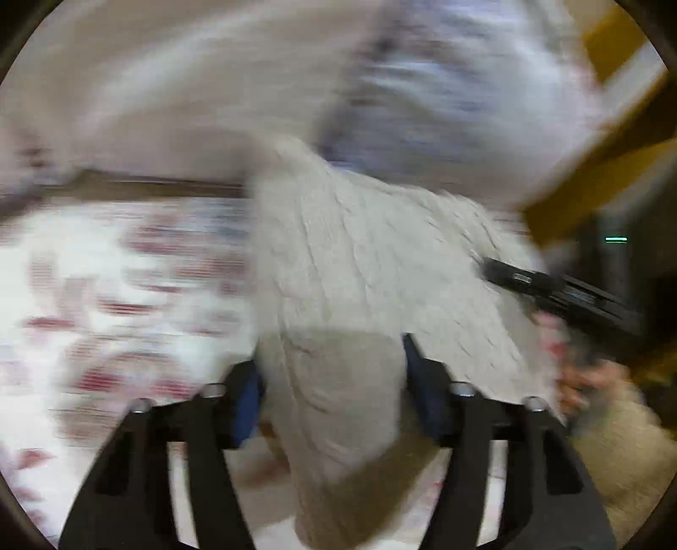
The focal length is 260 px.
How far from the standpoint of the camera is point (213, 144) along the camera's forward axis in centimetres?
15.9

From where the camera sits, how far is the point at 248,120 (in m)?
0.158

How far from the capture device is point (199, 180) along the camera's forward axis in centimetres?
18.0

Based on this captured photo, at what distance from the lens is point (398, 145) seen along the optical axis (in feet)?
0.749

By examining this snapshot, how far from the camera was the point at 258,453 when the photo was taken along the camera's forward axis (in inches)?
4.74

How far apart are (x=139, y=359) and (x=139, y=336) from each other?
0.014 m

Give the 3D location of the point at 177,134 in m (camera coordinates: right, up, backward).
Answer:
(-0.113, 0.101, -0.137)

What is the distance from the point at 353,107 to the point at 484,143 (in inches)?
6.15

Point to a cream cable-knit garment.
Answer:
(356, 262)

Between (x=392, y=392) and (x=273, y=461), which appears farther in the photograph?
(x=273, y=461)

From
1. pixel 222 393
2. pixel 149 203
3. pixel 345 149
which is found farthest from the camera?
pixel 345 149

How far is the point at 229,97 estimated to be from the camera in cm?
13.6

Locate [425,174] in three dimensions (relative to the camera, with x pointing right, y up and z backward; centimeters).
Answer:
(10.1, 11.8, -26.9)

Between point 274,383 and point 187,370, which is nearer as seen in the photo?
point 274,383

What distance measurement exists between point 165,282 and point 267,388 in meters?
0.102

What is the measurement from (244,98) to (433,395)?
0.666 ft

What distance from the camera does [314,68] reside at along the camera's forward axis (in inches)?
5.56

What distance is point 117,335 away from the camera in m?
0.110
